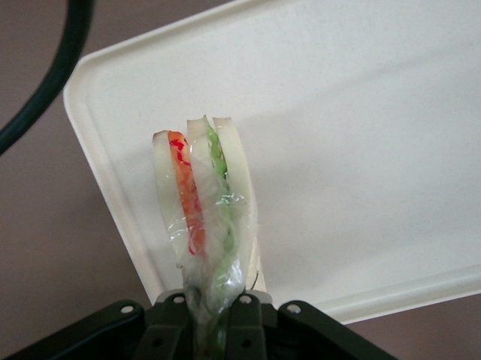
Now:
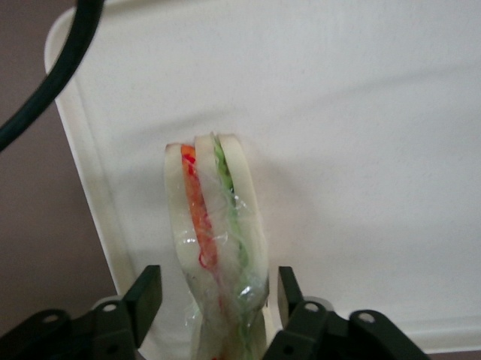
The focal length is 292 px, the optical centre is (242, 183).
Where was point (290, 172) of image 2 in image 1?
[284, 166]
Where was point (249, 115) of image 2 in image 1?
[246, 119]
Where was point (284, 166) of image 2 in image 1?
[279, 161]
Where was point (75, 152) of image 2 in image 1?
[94, 163]
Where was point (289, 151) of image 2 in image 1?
[282, 148]
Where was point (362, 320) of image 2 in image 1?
on the gripper
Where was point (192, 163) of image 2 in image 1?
moved
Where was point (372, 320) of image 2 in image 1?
on the gripper
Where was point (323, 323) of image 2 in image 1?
on the gripper
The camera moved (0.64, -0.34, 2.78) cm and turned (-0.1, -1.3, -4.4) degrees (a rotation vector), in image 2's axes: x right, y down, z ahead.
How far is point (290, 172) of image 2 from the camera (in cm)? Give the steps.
Same point in image 1: (284, 166)
Lens distortion: small
With the camera's turn undone = (284, 166) rotated by (0.1, 1.3, 4.4) degrees = (292, 169)
Parallax in y = 169 - 172 = -3 px, too small to triangulate
Depth by eye ≈ 19.3 cm
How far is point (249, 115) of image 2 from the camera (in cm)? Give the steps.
Same point in image 1: (246, 119)
Lens distortion: small
With the camera's turn undone = (246, 119) rotated by (0.1, 1.3, 4.4) degrees = (258, 119)
Parallax in x = 258 - 249 = 9 px, too small to triangulate
Depth by eye ≈ 18.6 cm
